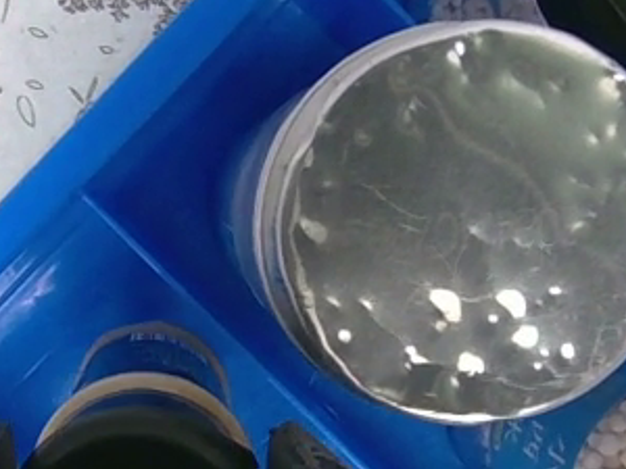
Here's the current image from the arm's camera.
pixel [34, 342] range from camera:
26.8 centimeters
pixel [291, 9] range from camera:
26.3 centimeters
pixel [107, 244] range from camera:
27.0 centimeters
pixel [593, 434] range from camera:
19.7 centimeters
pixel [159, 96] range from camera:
19.4 centimeters
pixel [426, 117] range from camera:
12.8 centimeters
